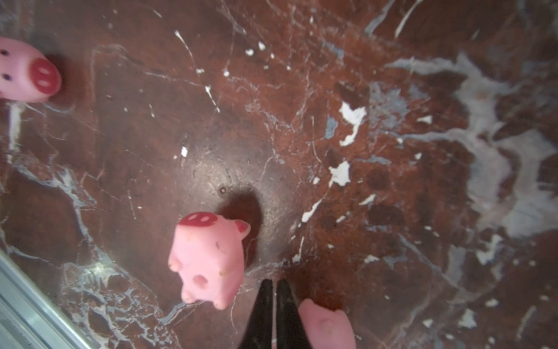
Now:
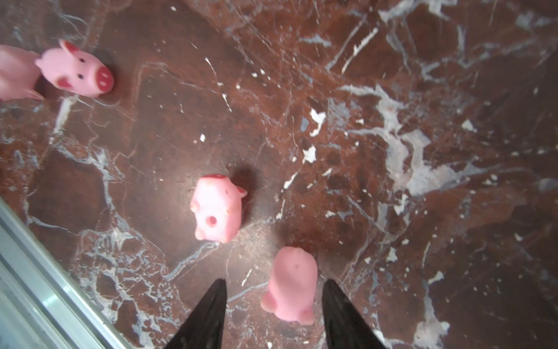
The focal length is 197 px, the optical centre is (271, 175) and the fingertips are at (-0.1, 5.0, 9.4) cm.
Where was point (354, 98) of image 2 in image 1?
[417, 80]
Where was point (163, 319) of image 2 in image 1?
out of view
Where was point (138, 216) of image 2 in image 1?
[120, 250]
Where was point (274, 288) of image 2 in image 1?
out of view
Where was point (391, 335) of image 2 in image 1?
out of view
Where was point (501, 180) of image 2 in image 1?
out of view
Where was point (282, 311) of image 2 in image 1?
out of view
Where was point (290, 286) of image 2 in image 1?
out of view
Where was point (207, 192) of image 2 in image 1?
[190, 248]
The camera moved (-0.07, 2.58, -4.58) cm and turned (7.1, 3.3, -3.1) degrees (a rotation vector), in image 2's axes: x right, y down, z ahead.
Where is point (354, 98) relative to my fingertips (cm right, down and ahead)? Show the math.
Same point in image 1: (417, 80)
Lens distortion: small
With the camera's turn undone = (417, 80) rotated by (-7.1, -3.3, 3.1) degrees = (398, 118)
Shift in x = 398 − 354 = 44 px
Pixels from centre = 398 − 271 = 127 px
Depth = (focal length × move right − pixels from centre × move ahead) ÷ shift = (197 × (-0.07) − 127 × (-4.58)) ÷ 44 = (-13.79 − (-581.66)) ÷ 44 = 567.87 ÷ 44 = 12.9 cm
Right of the camera ≈ 5.4 cm
Down from the camera ≈ -4.8 cm
From the fingertips = (right, down, depth) − fingertips = (5.4, -4.8, 12.9) − (-0.1, 5.0, 9.4) = (5.5, -9.8, 3.5) cm
Between the fingers? no
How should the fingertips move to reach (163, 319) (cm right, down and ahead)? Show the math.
Same point in image 1: out of view, so can't triangulate
Depth by eye ≈ 16.6 cm
Right of the camera ≈ -9.1 cm
Down from the camera ≈ 11.4 cm
From the fingertips = (right, down, depth) − fingertips = (-9.1, 11.4, 16.6) − (-0.1, 5.0, 9.4) = (-9.0, 6.4, 7.2) cm
Between the fingers? no
